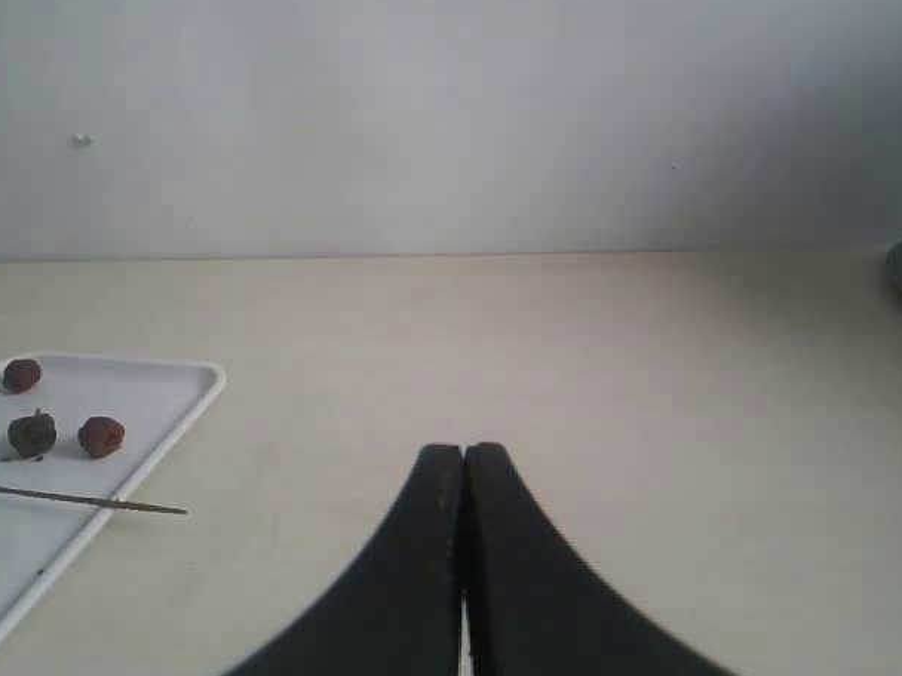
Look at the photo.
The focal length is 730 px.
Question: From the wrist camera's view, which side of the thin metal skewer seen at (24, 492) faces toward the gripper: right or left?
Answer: right

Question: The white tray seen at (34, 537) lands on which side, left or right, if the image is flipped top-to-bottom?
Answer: left

